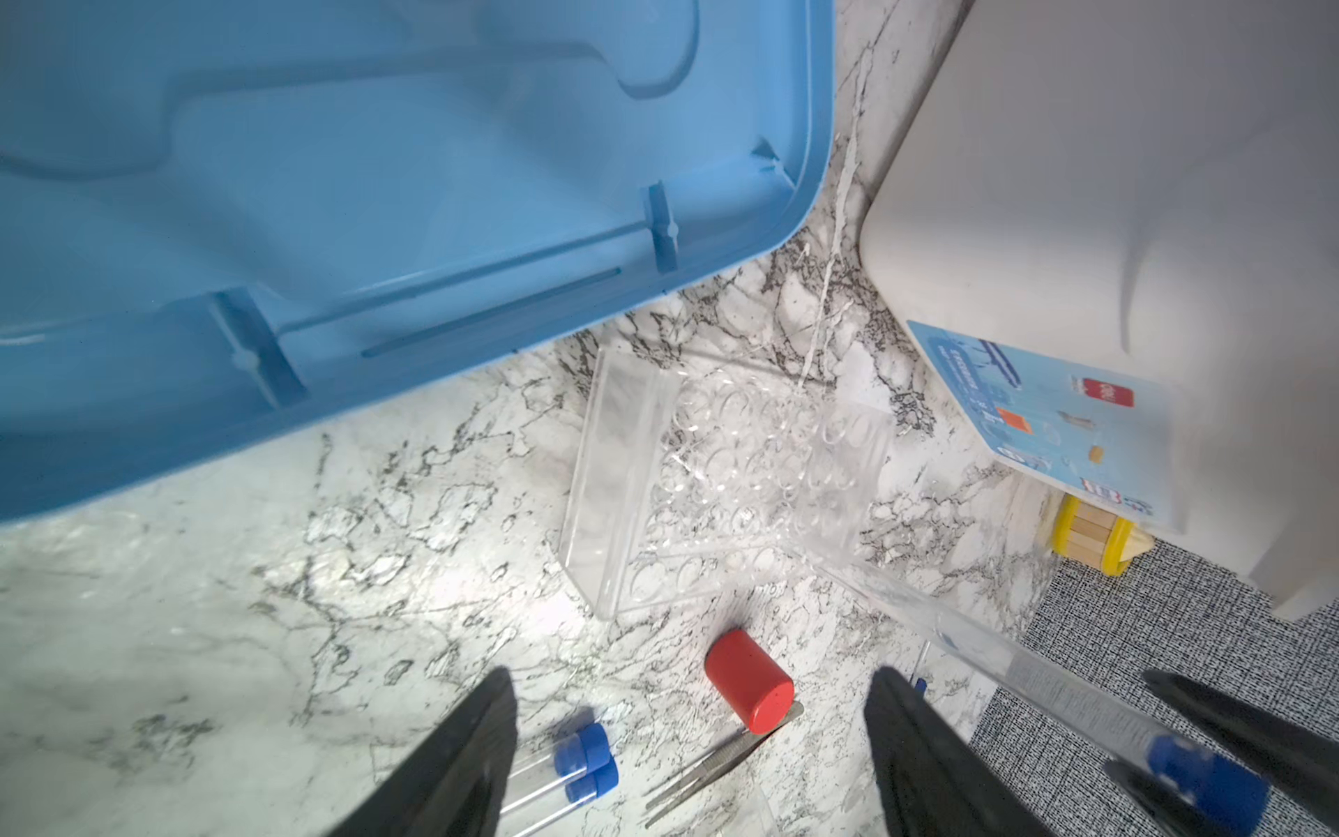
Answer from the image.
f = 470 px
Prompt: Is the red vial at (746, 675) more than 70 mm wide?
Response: No.

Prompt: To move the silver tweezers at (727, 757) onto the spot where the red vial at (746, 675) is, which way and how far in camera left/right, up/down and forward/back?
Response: Right: 5 mm, up: 70 mm, back: 51 mm.

